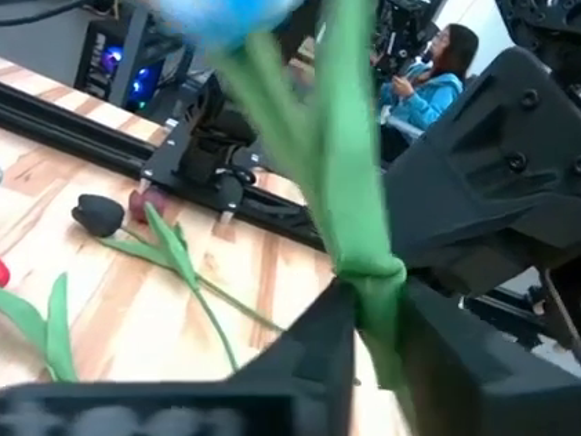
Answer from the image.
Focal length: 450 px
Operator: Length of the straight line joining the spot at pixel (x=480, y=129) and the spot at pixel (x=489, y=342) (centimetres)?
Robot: About 8.6 centimetres, straight-line.
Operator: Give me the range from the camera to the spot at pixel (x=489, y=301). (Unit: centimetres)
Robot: 67.2 centimetres from the camera.
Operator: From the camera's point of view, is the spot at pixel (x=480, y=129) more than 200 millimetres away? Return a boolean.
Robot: false
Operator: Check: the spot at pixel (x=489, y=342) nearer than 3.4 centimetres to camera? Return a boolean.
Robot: false
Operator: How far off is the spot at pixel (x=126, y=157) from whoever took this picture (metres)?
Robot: Depth: 0.584 metres.
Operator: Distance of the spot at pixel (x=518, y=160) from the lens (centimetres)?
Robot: Looks like 13.1 centimetres.
